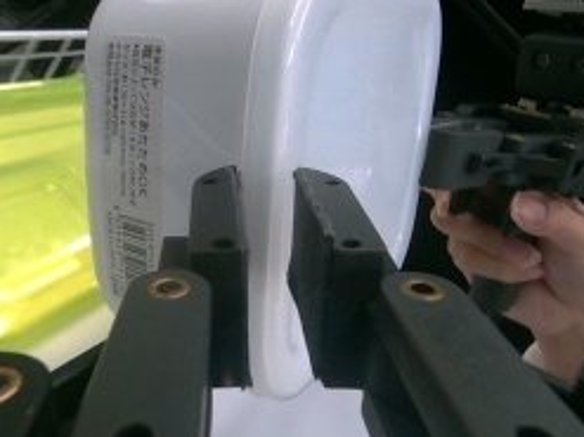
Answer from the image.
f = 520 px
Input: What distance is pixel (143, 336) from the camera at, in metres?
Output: About 0.063 metres from the camera.
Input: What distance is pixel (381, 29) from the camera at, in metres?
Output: About 0.170 metres from the camera.
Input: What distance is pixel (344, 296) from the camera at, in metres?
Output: About 0.082 metres from the camera.
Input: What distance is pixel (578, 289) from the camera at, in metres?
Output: About 0.292 metres from the camera.
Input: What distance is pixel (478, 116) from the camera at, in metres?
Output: About 0.274 metres from the camera.
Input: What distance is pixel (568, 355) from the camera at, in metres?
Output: About 0.322 metres from the camera.
